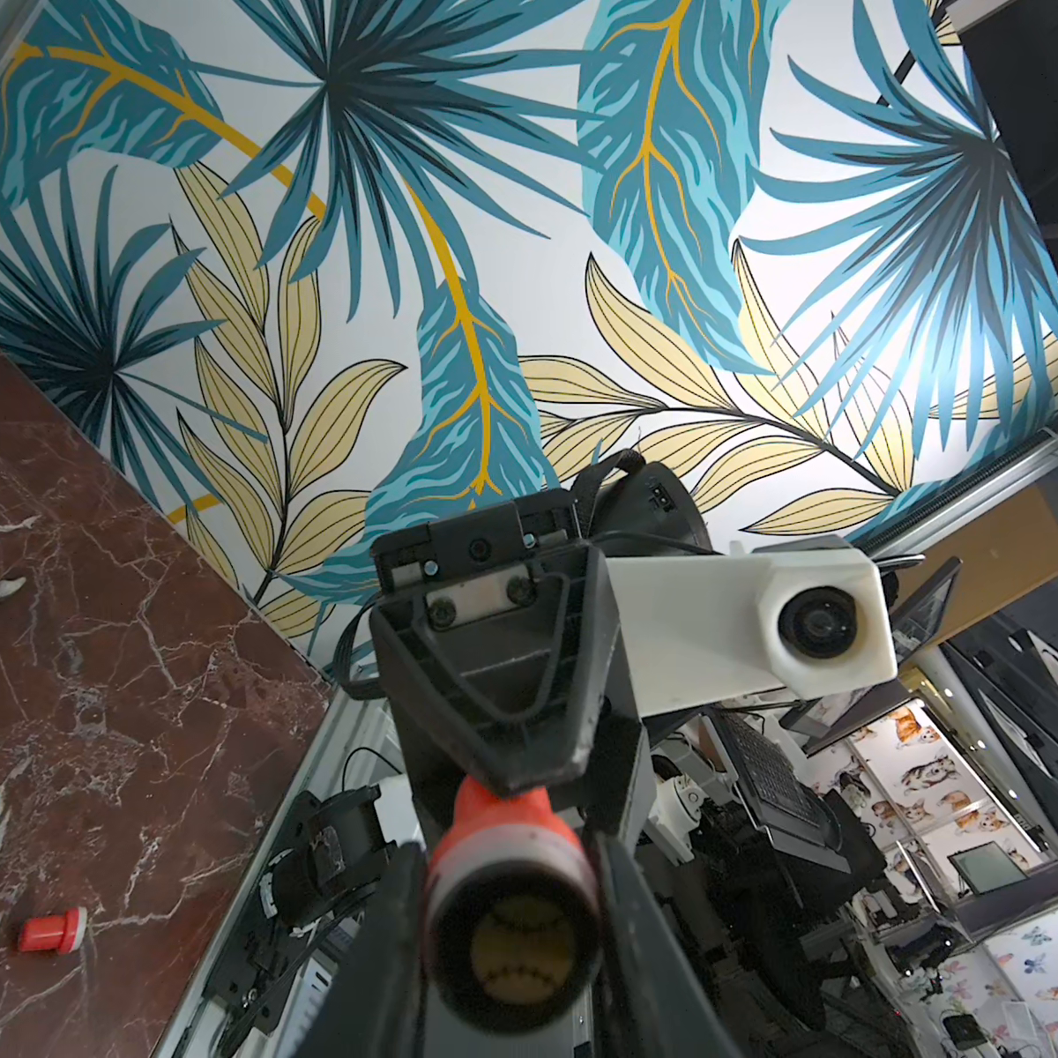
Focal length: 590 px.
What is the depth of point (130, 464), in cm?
77.2
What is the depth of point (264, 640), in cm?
75.3
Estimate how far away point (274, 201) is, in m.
0.65
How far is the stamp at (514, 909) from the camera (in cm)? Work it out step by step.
Real span ≈ 2.3 cm
Opposite edges: (426, 895), (600, 923)
Apparent span = √((600 - 426)² + (923 - 895)²) = 176 px
Distance from the camera = focal length × real span / apparent span = 590 × 2.3 / 176 = 7.7 cm
